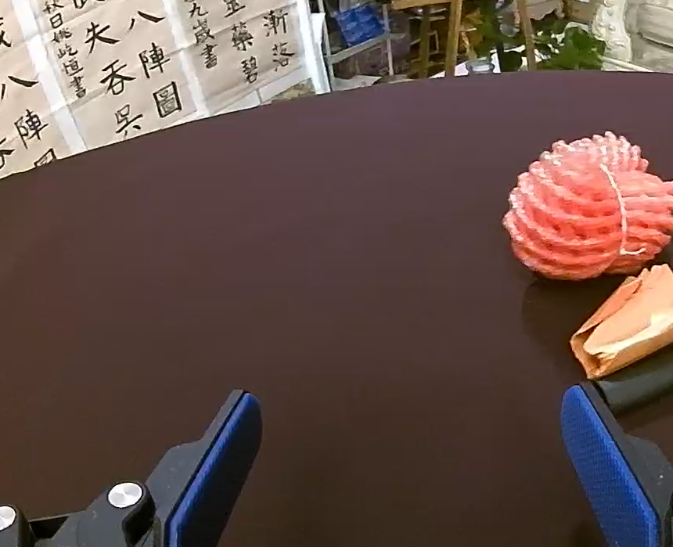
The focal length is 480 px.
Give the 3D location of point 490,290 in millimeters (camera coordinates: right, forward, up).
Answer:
(59, 178, -7)

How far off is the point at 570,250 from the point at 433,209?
0.280 ft

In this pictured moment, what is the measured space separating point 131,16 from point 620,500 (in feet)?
3.522

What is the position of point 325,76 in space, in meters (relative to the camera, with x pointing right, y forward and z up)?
(-0.043, 1.222, 0.529)

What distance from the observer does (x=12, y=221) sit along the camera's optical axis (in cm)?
32.5

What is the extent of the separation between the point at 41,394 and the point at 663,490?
232mm

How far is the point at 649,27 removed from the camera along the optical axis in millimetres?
1178

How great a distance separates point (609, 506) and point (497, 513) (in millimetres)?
48

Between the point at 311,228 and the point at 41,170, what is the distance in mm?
319

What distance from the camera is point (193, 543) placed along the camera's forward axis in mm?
74

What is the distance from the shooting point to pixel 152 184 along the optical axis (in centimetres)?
30.2

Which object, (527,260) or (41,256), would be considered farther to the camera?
(41,256)

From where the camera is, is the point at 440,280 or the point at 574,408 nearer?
the point at 574,408

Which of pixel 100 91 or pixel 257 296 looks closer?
pixel 257 296

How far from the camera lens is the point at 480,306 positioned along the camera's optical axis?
0.173 metres

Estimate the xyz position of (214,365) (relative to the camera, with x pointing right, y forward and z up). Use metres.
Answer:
(-0.048, 0.180, -0.035)

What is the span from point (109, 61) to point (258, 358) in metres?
0.942

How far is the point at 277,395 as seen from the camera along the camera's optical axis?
165 millimetres

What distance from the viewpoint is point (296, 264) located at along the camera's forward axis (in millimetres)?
212

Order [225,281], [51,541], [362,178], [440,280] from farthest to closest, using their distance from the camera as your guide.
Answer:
1. [362,178]
2. [225,281]
3. [440,280]
4. [51,541]

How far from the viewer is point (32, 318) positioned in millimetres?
228

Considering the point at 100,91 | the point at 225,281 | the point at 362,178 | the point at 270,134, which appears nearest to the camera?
the point at 225,281

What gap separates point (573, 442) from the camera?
0.330 ft
